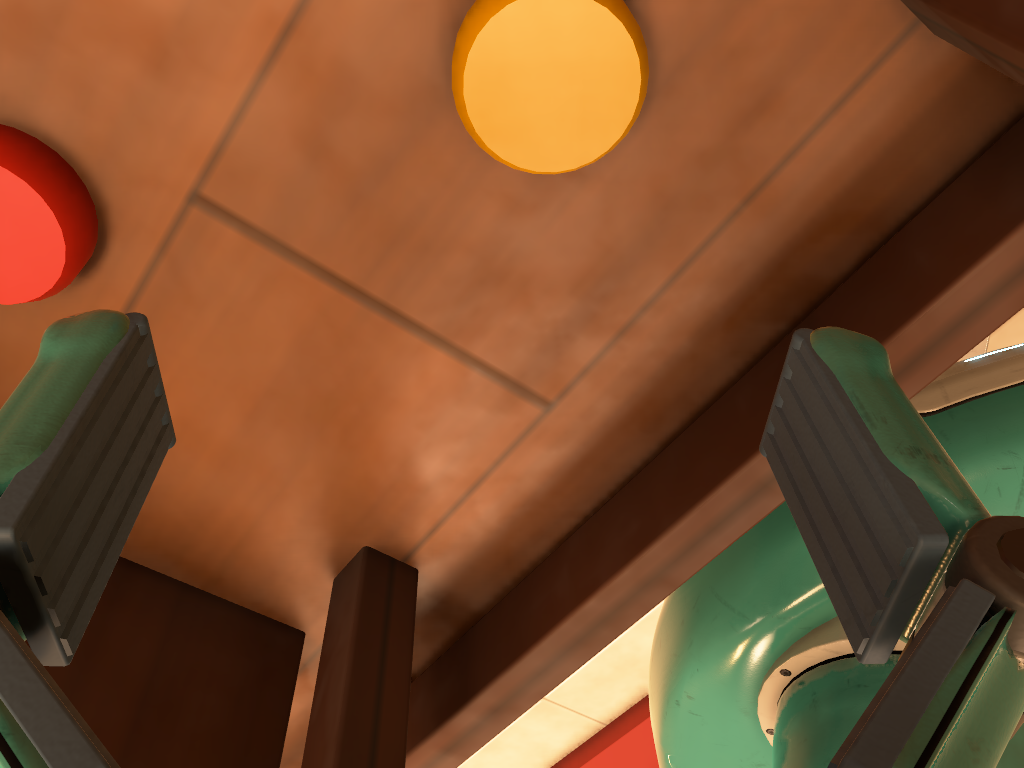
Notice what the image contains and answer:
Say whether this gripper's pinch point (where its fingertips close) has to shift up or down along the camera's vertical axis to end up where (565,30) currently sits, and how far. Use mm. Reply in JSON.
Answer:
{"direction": "up", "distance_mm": 84}

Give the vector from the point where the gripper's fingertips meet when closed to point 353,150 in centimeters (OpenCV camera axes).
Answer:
(-3.8, -6.4, 10.0)

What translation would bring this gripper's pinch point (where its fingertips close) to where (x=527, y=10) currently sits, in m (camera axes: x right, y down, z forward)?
(0.009, -0.087, 0.065)

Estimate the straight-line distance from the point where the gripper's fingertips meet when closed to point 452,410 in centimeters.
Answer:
15.4

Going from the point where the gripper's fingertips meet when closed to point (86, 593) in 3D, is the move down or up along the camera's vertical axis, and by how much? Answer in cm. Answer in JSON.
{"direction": "down", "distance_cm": 2.7}

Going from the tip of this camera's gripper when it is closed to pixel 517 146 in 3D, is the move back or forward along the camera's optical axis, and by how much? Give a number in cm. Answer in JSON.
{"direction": "forward", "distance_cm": 8.4}

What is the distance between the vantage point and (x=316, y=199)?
0.24 metres

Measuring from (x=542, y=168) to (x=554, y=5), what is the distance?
0.04m

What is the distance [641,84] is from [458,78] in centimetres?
4.5

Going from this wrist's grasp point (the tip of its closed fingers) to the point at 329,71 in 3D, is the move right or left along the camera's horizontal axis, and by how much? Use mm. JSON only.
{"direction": "left", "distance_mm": 42}

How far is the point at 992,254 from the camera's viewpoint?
0.22 m

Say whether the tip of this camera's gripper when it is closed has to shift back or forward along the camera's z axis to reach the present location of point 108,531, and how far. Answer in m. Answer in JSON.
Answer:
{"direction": "back", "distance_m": 0.021}

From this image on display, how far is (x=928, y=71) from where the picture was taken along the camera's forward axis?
0.752 feet

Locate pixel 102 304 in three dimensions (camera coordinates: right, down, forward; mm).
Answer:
(-124, -24, 261)

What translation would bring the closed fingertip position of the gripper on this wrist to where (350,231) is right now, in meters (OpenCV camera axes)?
(-0.041, -0.044, 0.114)

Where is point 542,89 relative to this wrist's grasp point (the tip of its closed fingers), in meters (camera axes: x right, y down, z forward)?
(0.013, -0.072, 0.076)

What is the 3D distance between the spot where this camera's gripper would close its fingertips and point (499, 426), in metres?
0.16

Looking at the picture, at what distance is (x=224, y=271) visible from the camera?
256 mm

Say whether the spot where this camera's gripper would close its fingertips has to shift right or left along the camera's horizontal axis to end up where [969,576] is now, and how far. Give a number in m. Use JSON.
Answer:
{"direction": "right", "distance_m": 0.056}

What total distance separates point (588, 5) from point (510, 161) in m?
0.04
